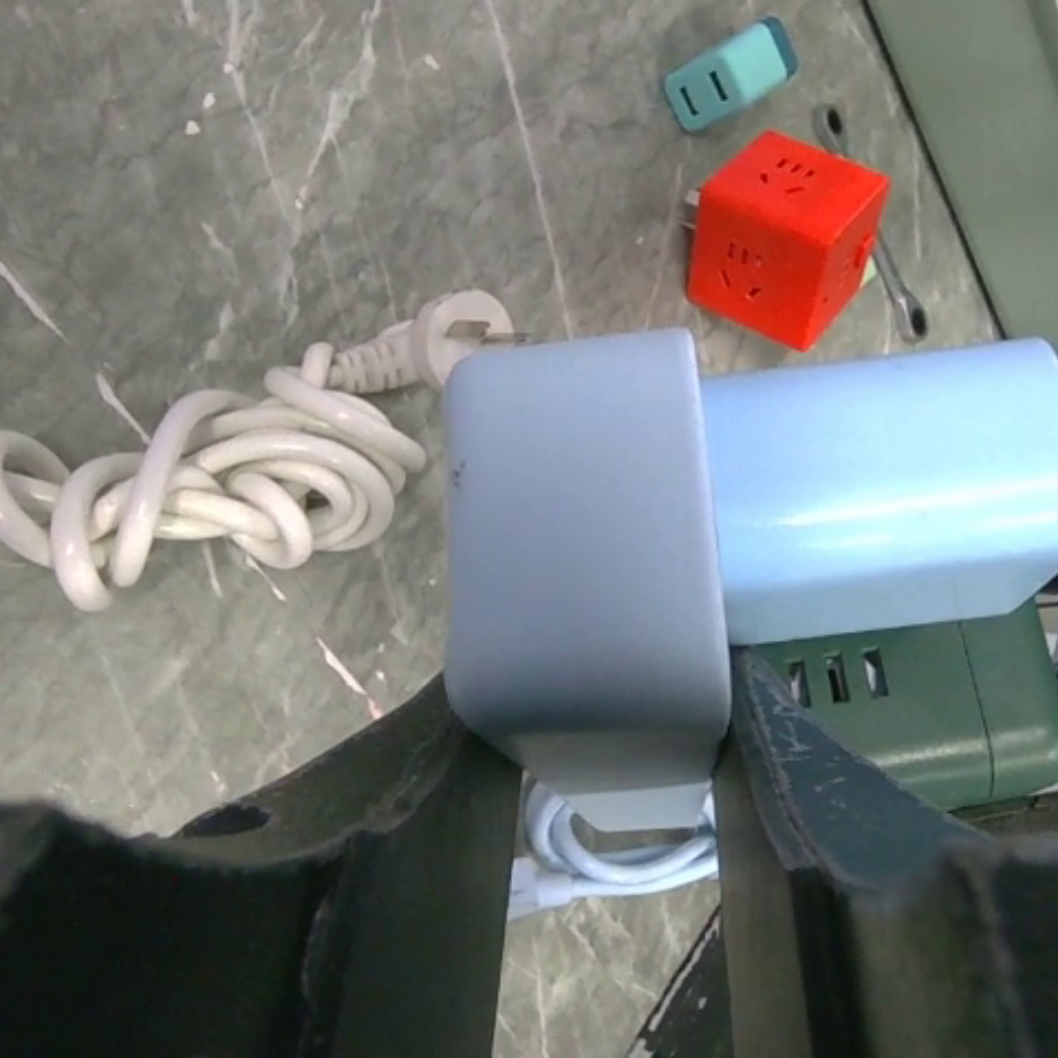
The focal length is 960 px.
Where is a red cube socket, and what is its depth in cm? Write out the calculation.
Location: (792, 203)
Endpoints: (747, 326), (814, 146)
Size in pixels = √((814 − 747)² + (326 − 146)²) = 192 px
True size ≈ 7.8 cm
Depth = focal length × true size ÷ size in pixels = 960 × 7.8 ÷ 192 = 39.0 cm
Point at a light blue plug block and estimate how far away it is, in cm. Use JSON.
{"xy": [732, 76], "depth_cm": 39.5}
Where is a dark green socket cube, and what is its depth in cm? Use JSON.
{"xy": [935, 695], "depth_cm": 15.3}
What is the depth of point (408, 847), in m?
0.080
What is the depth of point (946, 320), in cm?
58.0
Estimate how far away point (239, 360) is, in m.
0.289
